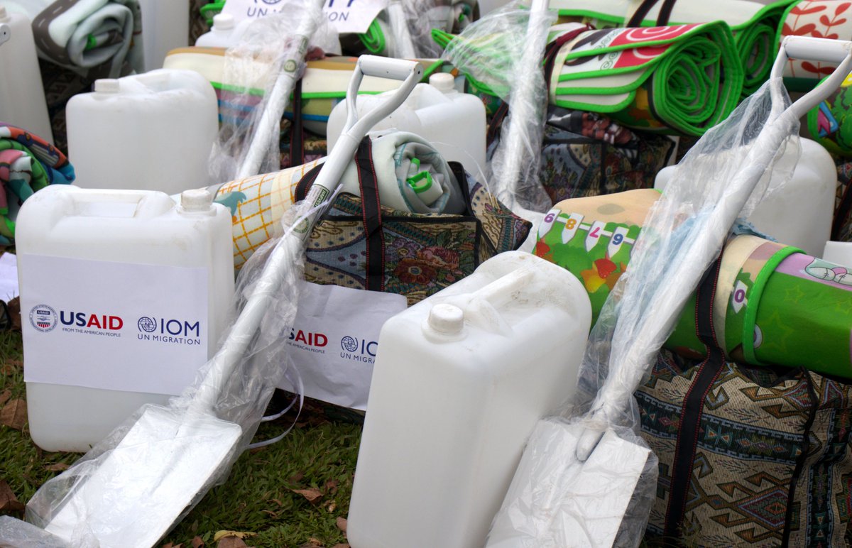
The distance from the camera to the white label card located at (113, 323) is 1.93 meters.
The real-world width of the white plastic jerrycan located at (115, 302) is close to 0.33 meters.
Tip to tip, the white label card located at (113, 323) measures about 0.29 meters.
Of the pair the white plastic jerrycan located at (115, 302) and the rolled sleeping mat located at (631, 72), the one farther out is the rolled sleeping mat.
